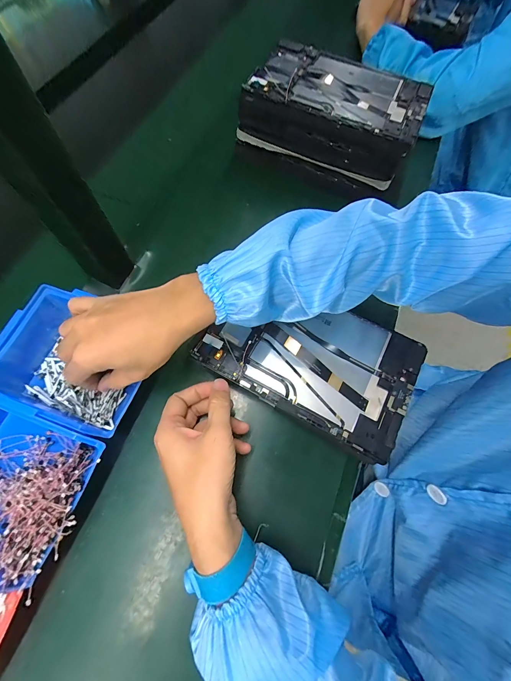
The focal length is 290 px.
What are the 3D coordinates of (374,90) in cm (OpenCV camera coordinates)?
(16.9, -35.7, 41.6)

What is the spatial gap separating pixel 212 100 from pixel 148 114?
304 mm

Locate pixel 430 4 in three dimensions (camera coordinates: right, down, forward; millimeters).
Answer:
(363, -696, 604)

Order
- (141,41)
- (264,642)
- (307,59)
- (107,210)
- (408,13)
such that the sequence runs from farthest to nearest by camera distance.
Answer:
(107,210) → (141,41) → (408,13) → (307,59) → (264,642)

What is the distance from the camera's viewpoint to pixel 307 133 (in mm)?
404

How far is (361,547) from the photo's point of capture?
0.392 m

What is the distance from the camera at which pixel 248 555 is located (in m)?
0.233

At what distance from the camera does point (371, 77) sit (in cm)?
42.7

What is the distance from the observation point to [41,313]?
35.3 centimetres

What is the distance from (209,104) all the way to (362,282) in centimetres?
132.1

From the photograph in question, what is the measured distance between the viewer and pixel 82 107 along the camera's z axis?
3.864 ft

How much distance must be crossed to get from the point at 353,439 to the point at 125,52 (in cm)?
155.8

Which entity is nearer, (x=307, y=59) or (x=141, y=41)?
(x=307, y=59)

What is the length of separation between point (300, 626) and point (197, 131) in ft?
5.171

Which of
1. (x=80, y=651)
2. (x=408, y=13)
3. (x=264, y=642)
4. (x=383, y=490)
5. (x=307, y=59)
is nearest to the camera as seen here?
(x=264, y=642)

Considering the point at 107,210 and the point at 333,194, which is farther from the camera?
the point at 107,210

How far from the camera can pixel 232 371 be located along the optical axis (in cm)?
32.8

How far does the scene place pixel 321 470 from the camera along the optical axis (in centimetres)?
31.8

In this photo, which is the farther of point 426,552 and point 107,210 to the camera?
point 107,210

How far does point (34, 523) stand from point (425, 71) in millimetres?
759

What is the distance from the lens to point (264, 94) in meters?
0.395

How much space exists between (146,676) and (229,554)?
0.160 m

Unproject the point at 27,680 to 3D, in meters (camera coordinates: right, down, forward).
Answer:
(-0.191, 0.285, 0.245)
